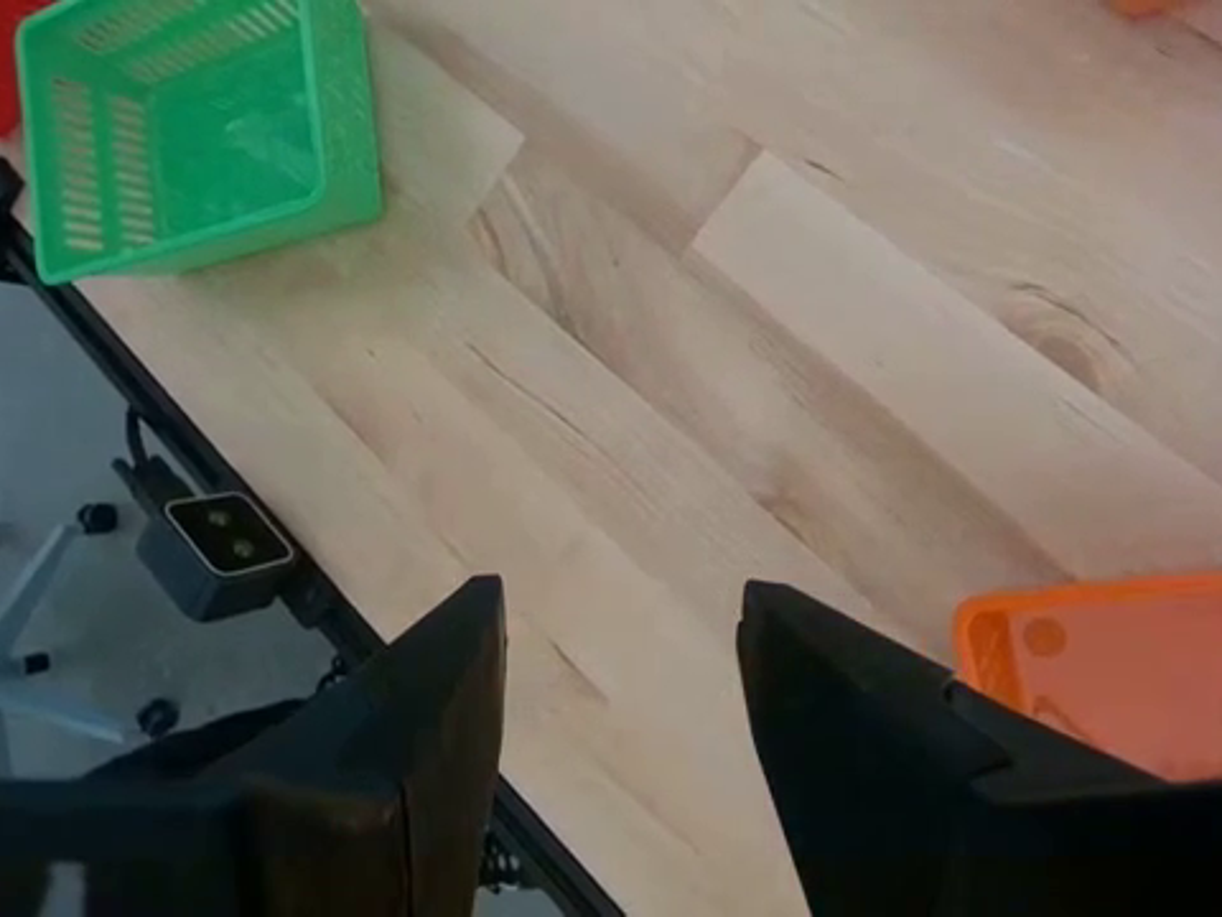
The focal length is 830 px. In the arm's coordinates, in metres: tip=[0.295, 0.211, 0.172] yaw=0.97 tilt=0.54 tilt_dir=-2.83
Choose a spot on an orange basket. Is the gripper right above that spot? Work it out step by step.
Orange basket: at (1172, 668)
Where the gripper would land: (818, 502)
Offset right in the image ≈ 0.100 m
Offset up in the image ≈ -0.044 m
Image right, in the arm's axes = (cos(yaw), sin(yaw)) = (cos(0.97), sin(0.97)) = (0.565, 0.825)
Image up, in the arm's axes = (-sin(yaw), cos(yaw)) = (-0.825, 0.565)
Move = offset right · image right + offset up · image up = 0.100 · (0.565, 0.825) + (-0.044) · (-0.825, 0.565) = (0.093, 0.058) m
Goal = tip + move = (0.295, 0.211) + (0.093, 0.058) = (0.388, 0.269) m
Length of the move = √(0.093² + 0.058²) = 0.110 m
Lined up (within 0.02 m)? 0.110 ≥ 0.02, so no
